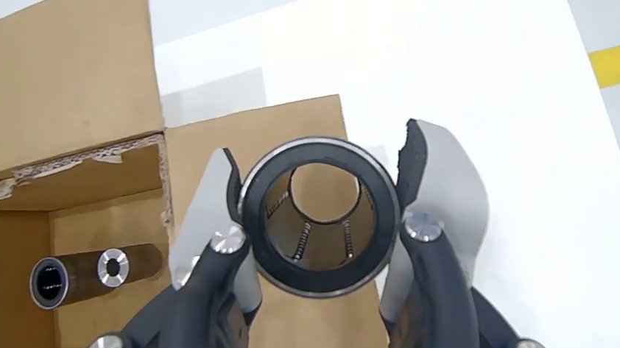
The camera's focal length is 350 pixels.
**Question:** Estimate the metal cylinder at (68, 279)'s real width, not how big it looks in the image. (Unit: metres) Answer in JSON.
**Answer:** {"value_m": 0.048}

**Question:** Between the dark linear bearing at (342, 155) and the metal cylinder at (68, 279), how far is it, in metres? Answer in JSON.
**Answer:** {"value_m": 0.365}

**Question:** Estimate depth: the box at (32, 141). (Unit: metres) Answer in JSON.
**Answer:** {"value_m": 0.255}

